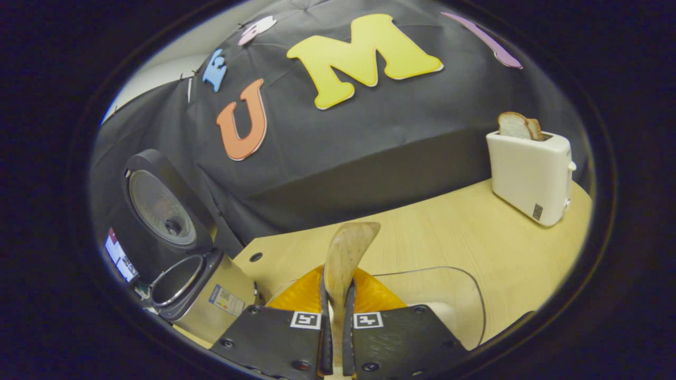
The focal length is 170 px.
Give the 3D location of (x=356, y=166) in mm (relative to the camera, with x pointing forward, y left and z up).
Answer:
(454, -60, 121)

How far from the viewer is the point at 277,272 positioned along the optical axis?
1.296ft

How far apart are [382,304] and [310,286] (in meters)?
0.05

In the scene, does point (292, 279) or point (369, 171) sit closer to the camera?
point (292, 279)

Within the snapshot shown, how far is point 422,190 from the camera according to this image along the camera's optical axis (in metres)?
0.43

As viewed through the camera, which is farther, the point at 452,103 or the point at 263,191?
the point at 263,191

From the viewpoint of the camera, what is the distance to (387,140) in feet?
1.26

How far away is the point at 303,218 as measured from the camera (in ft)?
2.12

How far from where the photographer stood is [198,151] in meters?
0.70

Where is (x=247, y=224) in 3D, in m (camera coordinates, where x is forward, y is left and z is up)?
(0.781, 0.425, -0.104)

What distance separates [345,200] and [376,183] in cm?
11.6

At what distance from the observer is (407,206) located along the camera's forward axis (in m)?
0.43

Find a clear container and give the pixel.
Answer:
[465, 285]

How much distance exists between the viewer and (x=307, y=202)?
1.947ft

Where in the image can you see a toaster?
(531,166)

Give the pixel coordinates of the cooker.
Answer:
(203, 293)

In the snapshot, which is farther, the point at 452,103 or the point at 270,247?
the point at 270,247

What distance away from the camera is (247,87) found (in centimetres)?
44.8

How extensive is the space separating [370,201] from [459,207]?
258mm

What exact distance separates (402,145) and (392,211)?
0.638 ft

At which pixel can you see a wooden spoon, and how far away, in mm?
(346, 253), 102 mm
